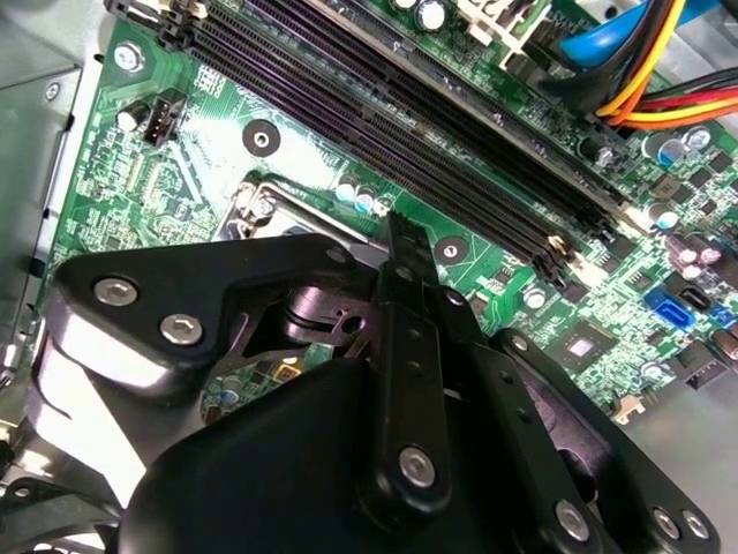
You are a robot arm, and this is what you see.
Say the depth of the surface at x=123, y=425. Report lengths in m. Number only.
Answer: 0.067
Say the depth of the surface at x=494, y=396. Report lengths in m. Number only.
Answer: 0.089
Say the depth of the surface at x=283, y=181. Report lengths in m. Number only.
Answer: 0.152
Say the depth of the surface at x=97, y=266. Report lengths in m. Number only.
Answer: 0.076
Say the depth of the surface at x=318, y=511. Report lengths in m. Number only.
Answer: 0.061
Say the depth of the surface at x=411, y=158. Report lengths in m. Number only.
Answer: 0.142
